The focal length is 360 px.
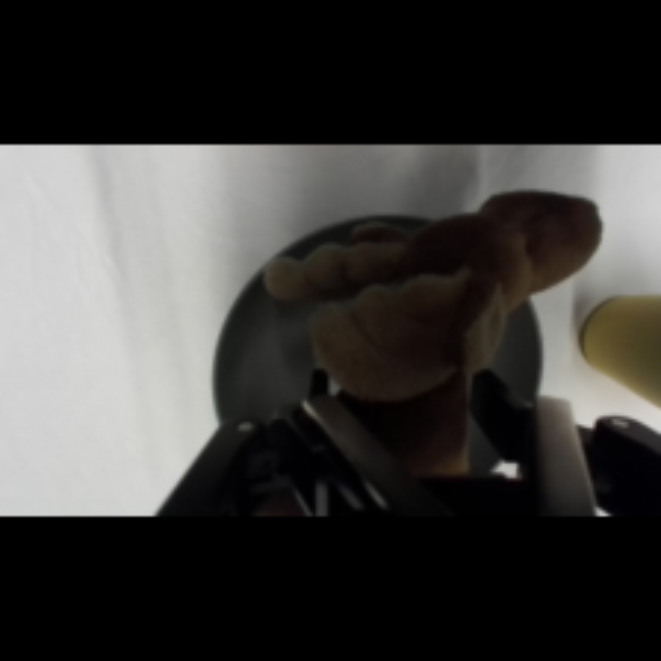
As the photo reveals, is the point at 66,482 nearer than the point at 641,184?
No

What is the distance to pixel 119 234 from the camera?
0.229 m

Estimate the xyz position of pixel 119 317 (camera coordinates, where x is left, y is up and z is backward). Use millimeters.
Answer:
(142, 12, -238)

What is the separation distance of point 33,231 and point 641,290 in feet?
1.328

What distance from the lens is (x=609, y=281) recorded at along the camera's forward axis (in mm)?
244

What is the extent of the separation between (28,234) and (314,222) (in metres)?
0.182

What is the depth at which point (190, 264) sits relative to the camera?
0.234 m

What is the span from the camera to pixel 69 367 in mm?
243

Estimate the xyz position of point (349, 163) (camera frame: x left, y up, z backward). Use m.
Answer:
(-0.011, 0.109, -0.226)

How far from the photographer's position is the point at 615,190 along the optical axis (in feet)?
0.766

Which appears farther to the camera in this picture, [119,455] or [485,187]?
[119,455]

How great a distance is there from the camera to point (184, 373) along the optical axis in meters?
0.247

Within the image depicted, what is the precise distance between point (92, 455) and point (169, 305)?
0.409 feet

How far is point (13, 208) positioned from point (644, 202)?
40.7 centimetres

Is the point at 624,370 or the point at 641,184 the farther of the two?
the point at 641,184

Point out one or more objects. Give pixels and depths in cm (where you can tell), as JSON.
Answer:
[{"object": "deer", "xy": [429, 302]}, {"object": "yellow cup", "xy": [627, 331], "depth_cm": 20.7}, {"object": "grey bowl", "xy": [258, 355], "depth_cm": 22.3}]

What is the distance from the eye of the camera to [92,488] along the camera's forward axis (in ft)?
0.852

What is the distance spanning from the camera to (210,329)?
24.2 centimetres
